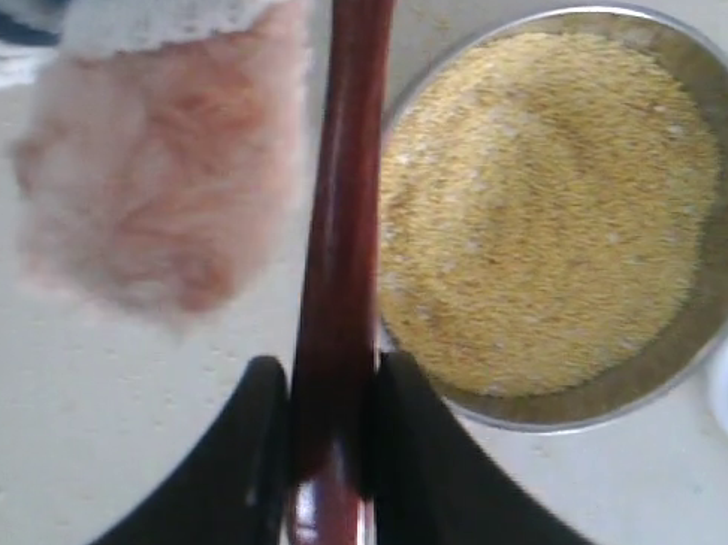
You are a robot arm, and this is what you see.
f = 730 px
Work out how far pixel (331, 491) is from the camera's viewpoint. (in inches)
about 4.2 inches
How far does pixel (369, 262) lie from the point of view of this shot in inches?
about 4.2 inches
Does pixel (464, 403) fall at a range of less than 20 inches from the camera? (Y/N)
Y
